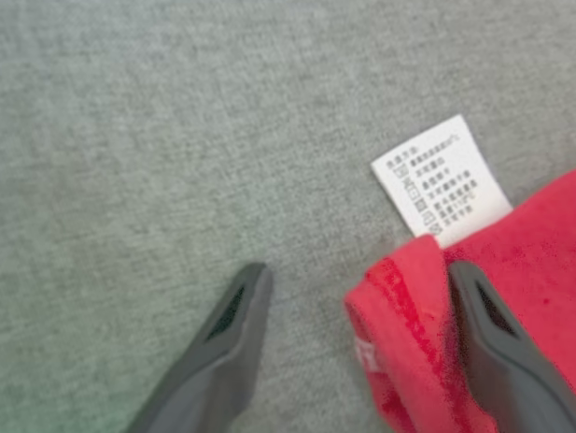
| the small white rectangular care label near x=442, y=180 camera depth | 0.107 m. |
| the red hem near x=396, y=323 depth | 0.085 m. |
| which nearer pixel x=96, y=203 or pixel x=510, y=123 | Pixel x=96, y=203. |
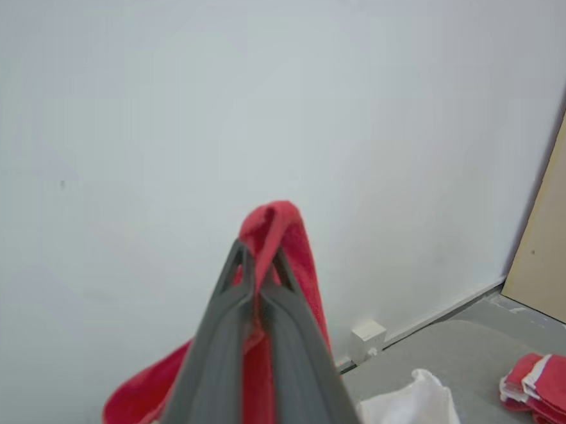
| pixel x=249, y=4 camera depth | 0.360 m. |
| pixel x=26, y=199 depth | 0.295 m. |
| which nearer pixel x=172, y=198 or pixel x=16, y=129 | Pixel x=16, y=129. |
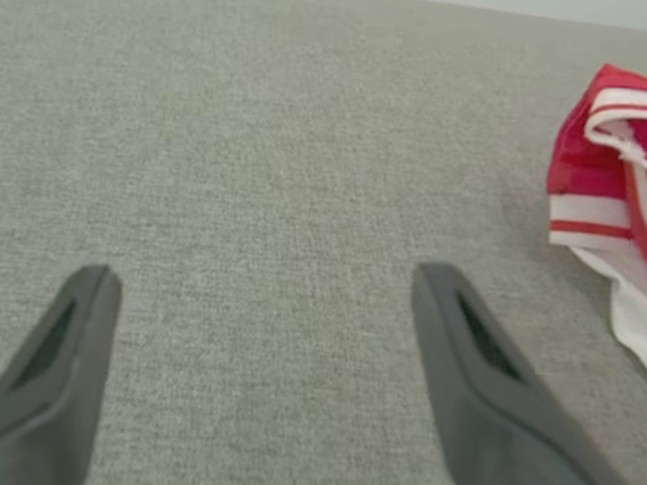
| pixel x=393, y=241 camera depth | 0.237 m. |
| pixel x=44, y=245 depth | 0.206 m. |
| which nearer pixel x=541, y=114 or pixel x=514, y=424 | Pixel x=514, y=424. |
